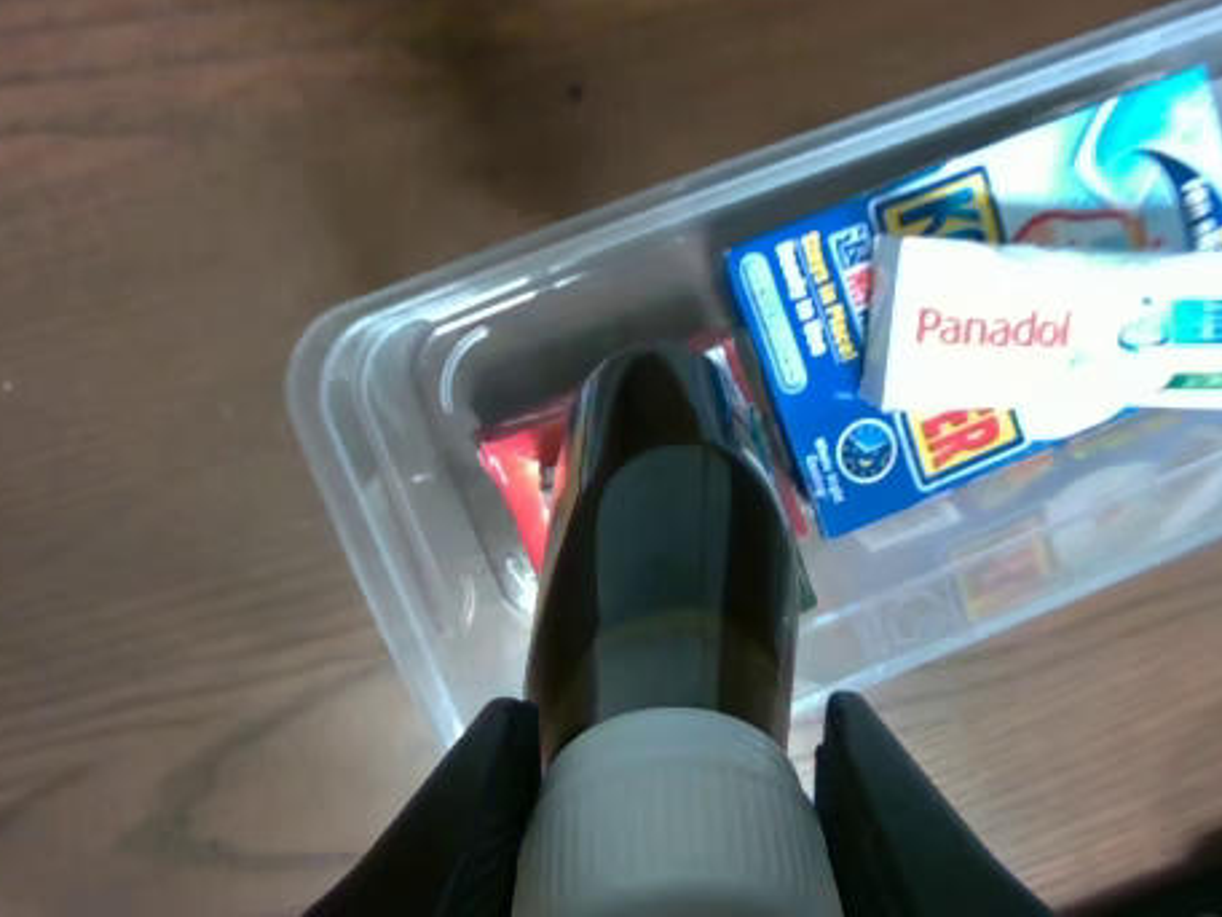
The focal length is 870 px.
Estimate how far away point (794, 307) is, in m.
0.271
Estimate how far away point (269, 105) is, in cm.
27.1
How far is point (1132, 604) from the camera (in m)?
0.337
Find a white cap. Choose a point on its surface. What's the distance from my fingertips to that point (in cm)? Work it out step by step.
Where the fingertips would meet: pixel (642, 745), depth ≈ 9.5 cm
White cap: pixel (673, 832), depth ≈ 7.0 cm
Forward = object depth - fingertip depth = 7.0 - 9.5 = -2.5 cm
Right of the fingertips ≈ 0.3 cm
Down from the fingertips ≈ -0.2 cm
Straight-line distance = sqrt(forward^2 + right^2 + down^2) = sqrt((-2.5)^2 + 0.3^2 + (-0.2)^2) = 2.5 cm
